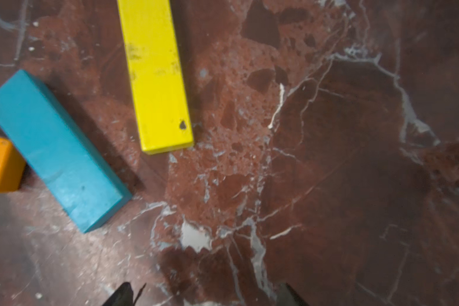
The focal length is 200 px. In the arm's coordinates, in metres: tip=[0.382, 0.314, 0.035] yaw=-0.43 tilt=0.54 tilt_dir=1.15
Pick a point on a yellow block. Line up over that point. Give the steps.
Yellow block: at (151, 49)
Spot straight below the gripper: (204, 272)
Offset right in the image ≈ -0.031 m
Offset up in the image ≈ 0.119 m
Image right, in the arm's axes = (cos(yaw), sin(yaw)) = (cos(-0.43), sin(-0.43)) = (0.909, -0.417)
Image up, in the arm's axes = (-sin(yaw), cos(yaw)) = (0.417, 0.909)
Move = offset right × image right + offset up × image up = -0.031 × (0.909, -0.417) + 0.119 × (0.417, 0.909) = (0.021, 0.121) m
Goal = tip + move = (0.382, 0.314) + (0.021, 0.121) = (0.403, 0.435) m
Length of the move = √(0.021² + 0.121²) = 0.123 m
Lined up before the move (within 0.02 m)? 0.123 ≥ 0.02, so no
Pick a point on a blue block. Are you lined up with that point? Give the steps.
Blue block: at (61, 155)
Spot straight below the gripper: (204, 272)
Offset right in the image ≈ -0.079 m
Offset up in the image ≈ 0.063 m
Image right, in the arm's axes = (cos(yaw), sin(yaw)) = (cos(-0.43), sin(-0.43)) = (0.909, -0.417)
Image up, in the arm's axes = (-sin(yaw), cos(yaw)) = (0.417, 0.909)
Move = offset right × image right + offset up × image up = -0.079 × (0.909, -0.417) + 0.063 × (0.417, 0.909) = (-0.046, 0.090) m
Goal = tip + move = (0.382, 0.314) + (-0.046, 0.090) = (0.336, 0.404) m
Length of the move = √((-0.046)² + 0.090²) = 0.101 m
Lined up (within 0.02 m)? 0.101 ≥ 0.02, so no
